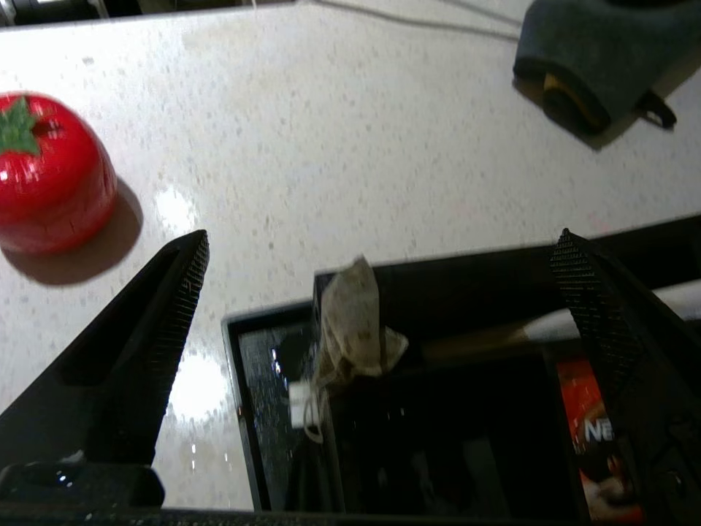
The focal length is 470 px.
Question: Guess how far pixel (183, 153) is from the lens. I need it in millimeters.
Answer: 302 mm or so.

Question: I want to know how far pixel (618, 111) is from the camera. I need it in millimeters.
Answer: It's 324 mm away.

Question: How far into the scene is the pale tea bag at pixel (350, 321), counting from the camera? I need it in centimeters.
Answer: Looks like 13.9 cm.

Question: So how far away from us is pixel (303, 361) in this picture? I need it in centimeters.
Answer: I'd say 24.1 cm.

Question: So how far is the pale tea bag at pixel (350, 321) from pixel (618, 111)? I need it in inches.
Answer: That's roughly 11.4 in.

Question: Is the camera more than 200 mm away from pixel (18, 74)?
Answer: Yes

